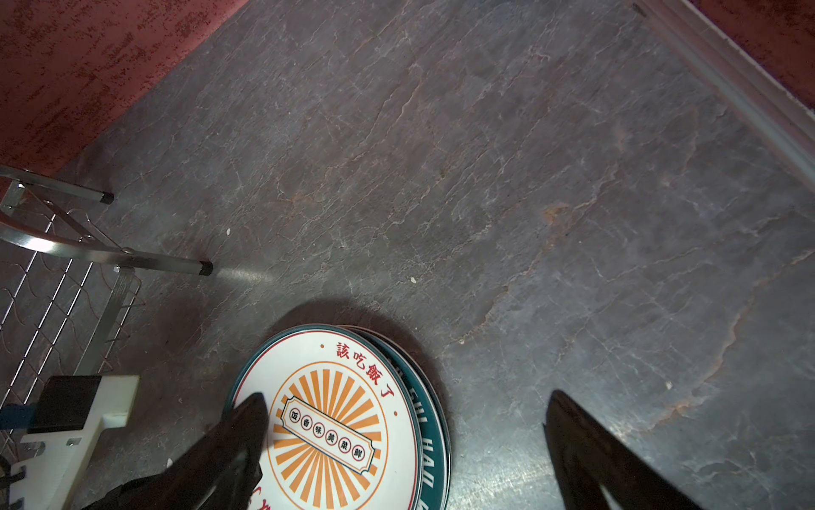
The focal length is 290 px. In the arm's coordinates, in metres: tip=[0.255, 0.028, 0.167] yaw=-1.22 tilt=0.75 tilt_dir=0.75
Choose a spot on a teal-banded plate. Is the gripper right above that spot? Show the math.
Teal-banded plate: pixel (420, 390)
Spot straight below the gripper: (462, 352)
Offset right in the image ≈ -0.029 m
Offset up in the image ≈ -0.024 m
Image right, in the arm's axes = (cos(yaw), sin(yaw)) = (cos(-1.22), sin(-1.22)) = (0.344, -0.939)
Image up, in the arm's axes = (-sin(yaw), cos(yaw)) = (0.939, 0.344)
Move = offset right * image right + offset up * image up = -0.029 * (0.344, -0.939) + (-0.024) * (0.939, 0.344) = (-0.033, 0.019) m
New position = tip + move = (0.255, 0.028) + (-0.033, 0.019) = (0.222, 0.047) m
Length of the move = sqrt((-0.033)^2 + 0.019^2) = 0.038 m
Lined up (within 0.02 m)? 0.038 >= 0.02, so no
